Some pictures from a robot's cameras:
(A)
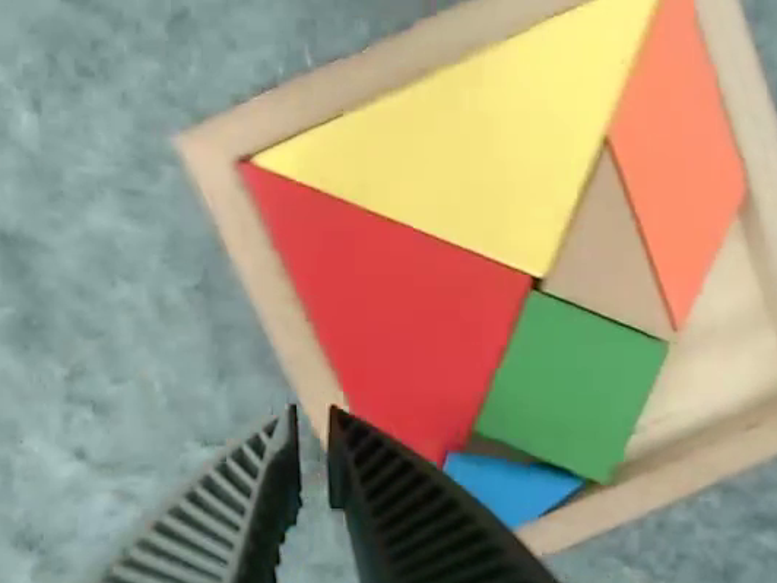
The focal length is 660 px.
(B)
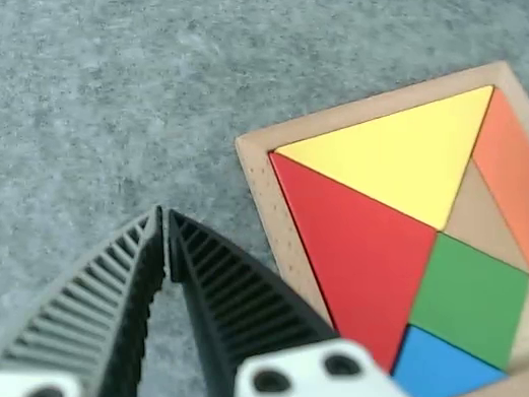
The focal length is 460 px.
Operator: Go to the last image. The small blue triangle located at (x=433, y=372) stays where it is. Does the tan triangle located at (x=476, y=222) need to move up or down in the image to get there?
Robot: down
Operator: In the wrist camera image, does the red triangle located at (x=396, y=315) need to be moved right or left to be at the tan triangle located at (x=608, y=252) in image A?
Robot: right
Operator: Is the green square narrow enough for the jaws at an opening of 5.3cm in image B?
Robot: Yes.
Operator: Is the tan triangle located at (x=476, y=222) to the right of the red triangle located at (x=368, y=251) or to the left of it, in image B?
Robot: right
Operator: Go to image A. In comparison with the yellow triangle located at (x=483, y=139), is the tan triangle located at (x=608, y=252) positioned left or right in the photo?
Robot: right
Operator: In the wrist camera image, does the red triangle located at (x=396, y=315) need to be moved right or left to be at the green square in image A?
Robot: right
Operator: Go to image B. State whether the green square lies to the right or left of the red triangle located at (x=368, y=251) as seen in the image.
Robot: right
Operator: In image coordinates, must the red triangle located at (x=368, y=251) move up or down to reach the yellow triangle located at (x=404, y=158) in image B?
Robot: up
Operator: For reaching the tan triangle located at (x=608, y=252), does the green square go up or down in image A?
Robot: up
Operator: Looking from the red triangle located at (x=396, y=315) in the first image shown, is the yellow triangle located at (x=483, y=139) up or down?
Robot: up
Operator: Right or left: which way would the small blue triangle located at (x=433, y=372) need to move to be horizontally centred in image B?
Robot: left
